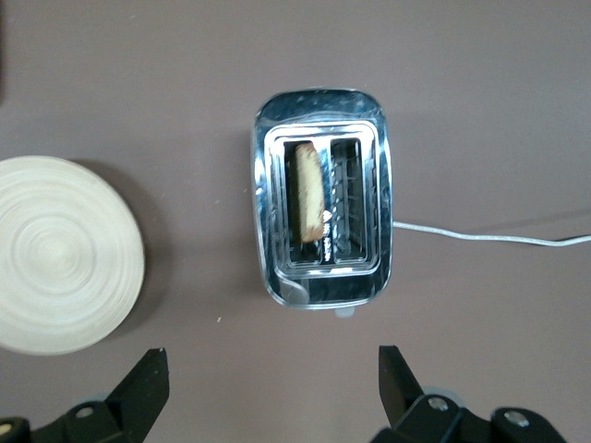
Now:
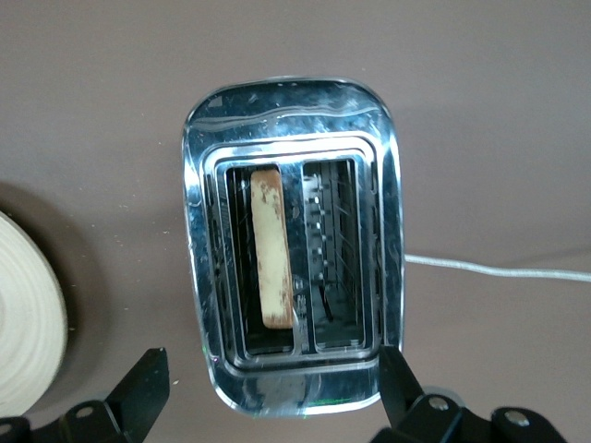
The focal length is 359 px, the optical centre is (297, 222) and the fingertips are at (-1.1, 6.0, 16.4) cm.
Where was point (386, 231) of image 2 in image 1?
[381, 184]
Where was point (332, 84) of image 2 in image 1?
[348, 92]
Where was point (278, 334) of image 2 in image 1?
[309, 256]
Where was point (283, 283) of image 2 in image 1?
[319, 205]
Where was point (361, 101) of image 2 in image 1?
[365, 102]
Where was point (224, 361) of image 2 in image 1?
[275, 266]
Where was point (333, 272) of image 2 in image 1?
[343, 226]
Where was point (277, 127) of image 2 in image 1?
[314, 117]
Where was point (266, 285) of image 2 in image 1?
[309, 206]
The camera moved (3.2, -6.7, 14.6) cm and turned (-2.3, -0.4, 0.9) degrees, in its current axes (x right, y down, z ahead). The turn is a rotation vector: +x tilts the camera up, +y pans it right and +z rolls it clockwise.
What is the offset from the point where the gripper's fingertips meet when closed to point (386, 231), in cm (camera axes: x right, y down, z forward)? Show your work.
Match in image 1: (381, 184)
Lens distortion: small
Without the rotation = (381, 184) rotated by (2.3, 0.4, -0.9) degrees = (383, 168)
Parallax in y = 168 - 231 = -63 px
Pixels from centre = 168 - 222 = -54 px
Depth = (focal length · move down - pixels from centre · move ahead) / parallax = (359 · (-6.7) - (-54) · 14.6) / (-63) = (-2405.3 - (-788.4)) / (-63) = -1616.9 / (-63) = 25.7 cm
Right of the camera = (x - centre x) · depth / focal length = (386 - 297) · 25.7 / 359 = 6.4 cm
Down from the camera = (y - centre y) · depth / focal length = (231 - 222) · 25.7 / 359 = 0.6 cm
Offset = (right, down, depth) - fingertips = (6.4, 0.6, 25.7) - (-1.1, 6.0, 16.4) = (7.5, -5.4, 9.3) cm
Would the fingertips close on that exact spot? no
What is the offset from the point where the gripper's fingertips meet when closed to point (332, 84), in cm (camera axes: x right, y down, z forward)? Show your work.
Match in image 1: (348, 92)
Lens distortion: small
Without the rotation = (348, 92) rotated by (2.3, 0.4, -0.9) degrees = (349, 74)
Parallax in x = 349 - 332 = 17 px
Pixels from centre = 349 - 297 = 52 px
Depth = (focal length · move right - pixels from centre · move ahead) / parallax = (359 · 3.2 - 52 · 14.6) / 17 = (1148.8 - 759.2) / 17 = 389.6 / 17 = 22.9 cm
Right of the camera = (x - centre x) · depth / focal length = (332 - 297) · 22.9 / 359 = 2.2 cm
Down from the camera = (y - centre y) · depth / focal length = (84 - 222) · 22.9 / 359 = -8.8 cm
Offset = (right, down, depth) - fingertips = (2.2, -8.8, 22.9) - (-1.1, 6.0, 16.4) = (3.3, -14.8, 6.5) cm
Would the fingertips close on that exact spot? no
